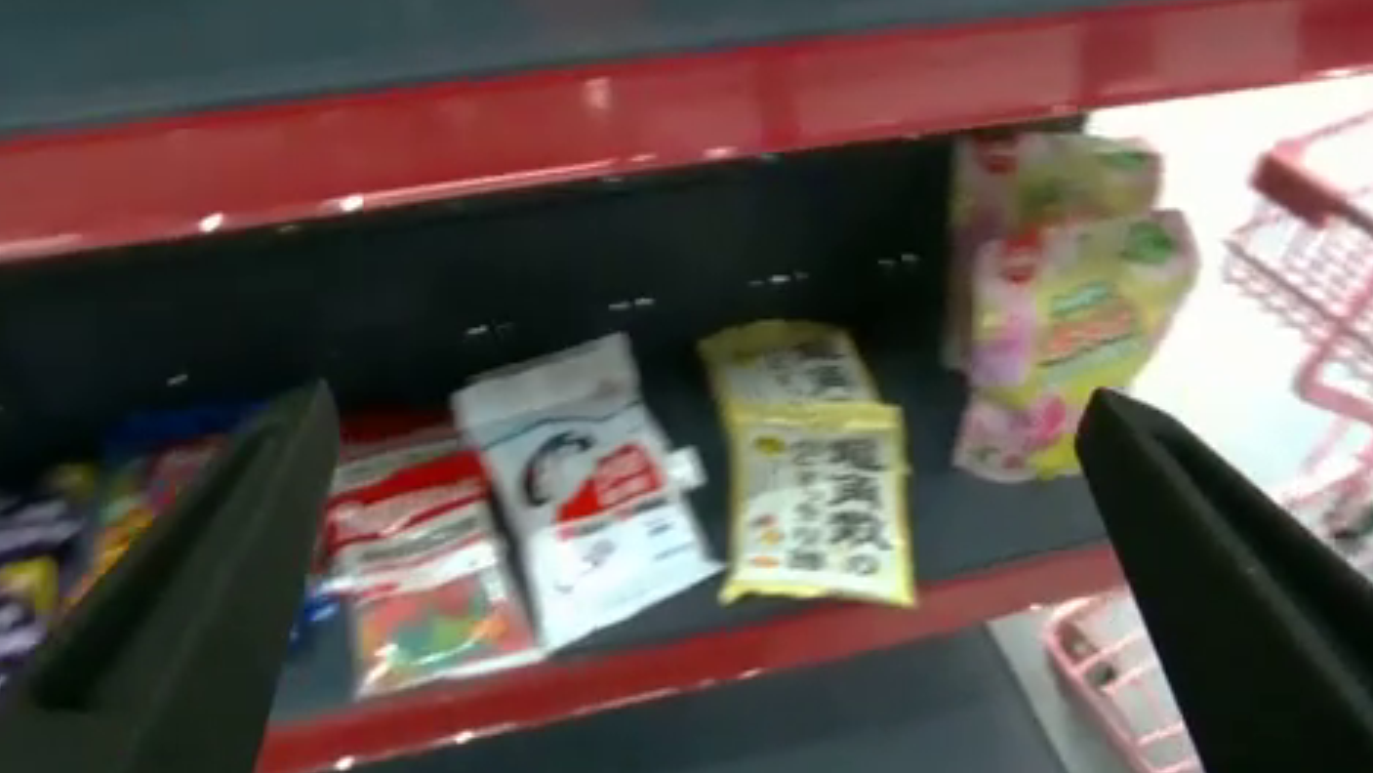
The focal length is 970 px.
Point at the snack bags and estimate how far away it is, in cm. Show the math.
Pixel: (572, 475)
Endpoints: (500, 520), (669, 461)
Size in pixels = √((669 - 500)² + (520 - 461)²) = 179 px
Real size ≈ 12.9 cm
Distance from the camera = focal length × real size / size in pixels = 970 × 12.9 / 179 = 69.9 cm
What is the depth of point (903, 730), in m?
1.021
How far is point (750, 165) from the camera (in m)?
0.748
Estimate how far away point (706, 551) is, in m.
0.689
